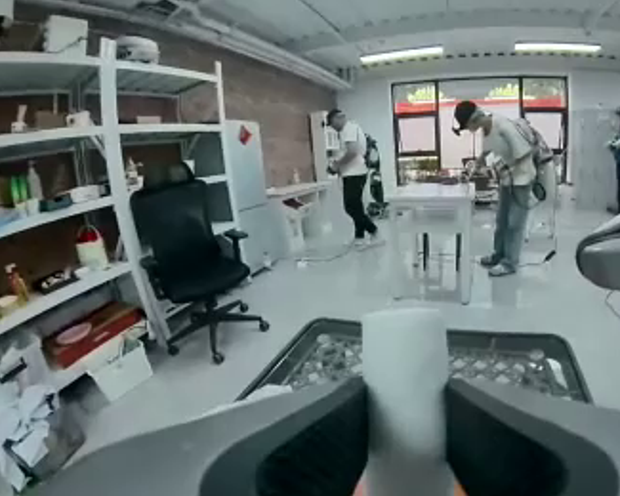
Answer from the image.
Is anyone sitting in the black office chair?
No, the black office chair is unoccupied.
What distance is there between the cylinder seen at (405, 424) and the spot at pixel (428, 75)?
19.3 feet
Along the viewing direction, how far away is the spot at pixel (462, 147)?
15.6 feet
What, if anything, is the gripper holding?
The gripper is holding a white cylindrical object.
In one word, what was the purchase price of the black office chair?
Unknown
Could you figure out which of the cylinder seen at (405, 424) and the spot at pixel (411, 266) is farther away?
the spot at pixel (411, 266)
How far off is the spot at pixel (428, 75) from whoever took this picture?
14.8 feet
